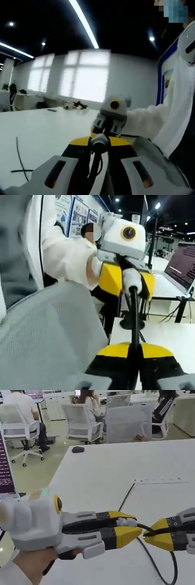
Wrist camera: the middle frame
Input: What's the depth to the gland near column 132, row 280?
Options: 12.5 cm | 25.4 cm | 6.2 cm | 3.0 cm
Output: 12.5 cm
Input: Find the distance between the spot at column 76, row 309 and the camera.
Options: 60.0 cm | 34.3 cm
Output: 34.3 cm
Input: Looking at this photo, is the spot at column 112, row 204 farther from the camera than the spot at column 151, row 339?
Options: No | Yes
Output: Yes
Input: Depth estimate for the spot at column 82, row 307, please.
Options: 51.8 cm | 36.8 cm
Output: 36.8 cm
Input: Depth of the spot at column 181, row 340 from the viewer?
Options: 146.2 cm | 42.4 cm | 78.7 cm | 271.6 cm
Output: 42.4 cm
